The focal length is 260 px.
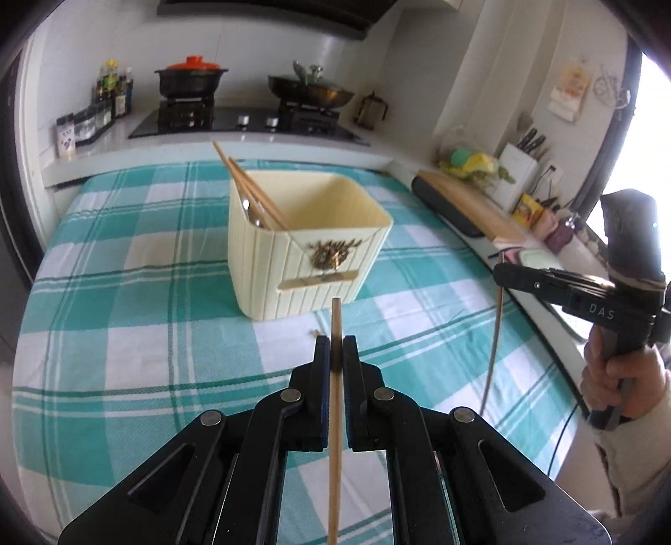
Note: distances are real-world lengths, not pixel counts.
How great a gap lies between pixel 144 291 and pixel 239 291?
128mm

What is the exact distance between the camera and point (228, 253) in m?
0.31

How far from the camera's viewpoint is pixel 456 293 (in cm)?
42.7

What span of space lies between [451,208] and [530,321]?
334 millimetres

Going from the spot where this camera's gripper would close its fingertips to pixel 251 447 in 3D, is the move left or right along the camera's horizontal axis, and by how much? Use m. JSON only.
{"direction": "left", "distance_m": 0.019}

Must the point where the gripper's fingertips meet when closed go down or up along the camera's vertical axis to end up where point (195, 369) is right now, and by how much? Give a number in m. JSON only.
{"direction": "down", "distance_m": 0.056}

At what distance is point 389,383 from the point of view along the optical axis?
0.883ft

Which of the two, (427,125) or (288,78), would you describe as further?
(427,125)

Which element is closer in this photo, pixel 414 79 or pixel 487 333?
pixel 487 333

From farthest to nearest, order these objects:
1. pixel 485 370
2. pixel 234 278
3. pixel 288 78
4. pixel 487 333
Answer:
pixel 288 78
pixel 487 333
pixel 485 370
pixel 234 278

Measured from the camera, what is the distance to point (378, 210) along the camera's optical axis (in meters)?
0.29

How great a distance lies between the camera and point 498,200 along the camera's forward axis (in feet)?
2.66

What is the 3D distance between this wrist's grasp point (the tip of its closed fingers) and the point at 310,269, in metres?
0.13

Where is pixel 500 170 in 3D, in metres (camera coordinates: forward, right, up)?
(0.772, 0.633, 0.406)

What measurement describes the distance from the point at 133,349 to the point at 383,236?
29.2cm

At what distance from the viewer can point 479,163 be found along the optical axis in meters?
0.73

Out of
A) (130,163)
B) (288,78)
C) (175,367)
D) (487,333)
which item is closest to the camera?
(175,367)

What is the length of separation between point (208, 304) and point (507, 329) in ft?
1.60

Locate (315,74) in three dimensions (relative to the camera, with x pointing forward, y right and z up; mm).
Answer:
(696, -62, 704)

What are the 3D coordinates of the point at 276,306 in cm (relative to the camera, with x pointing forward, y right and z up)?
(27.1, -6.0, -3.1)

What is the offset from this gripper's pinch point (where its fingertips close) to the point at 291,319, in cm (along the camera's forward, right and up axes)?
(16.6, -4.8, -1.4)

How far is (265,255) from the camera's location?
0.706ft

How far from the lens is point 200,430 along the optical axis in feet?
0.17

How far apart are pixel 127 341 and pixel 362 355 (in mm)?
268

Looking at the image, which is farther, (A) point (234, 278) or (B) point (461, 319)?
(B) point (461, 319)

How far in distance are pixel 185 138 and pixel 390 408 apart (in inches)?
25.93

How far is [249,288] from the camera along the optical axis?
9.67 inches
